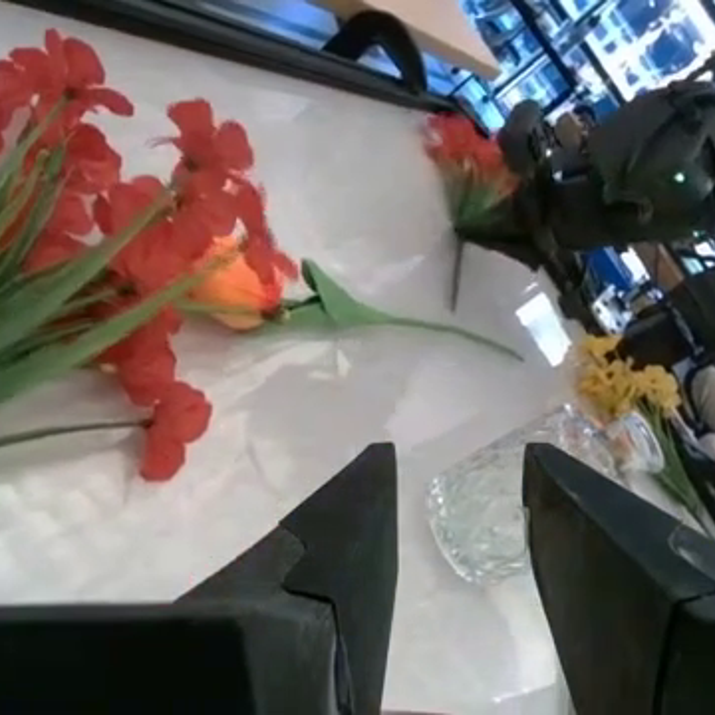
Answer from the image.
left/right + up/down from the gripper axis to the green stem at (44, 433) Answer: Move the gripper 12.5 cm left and 3.6 cm down.
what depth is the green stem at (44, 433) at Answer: Looks like 20.6 cm.
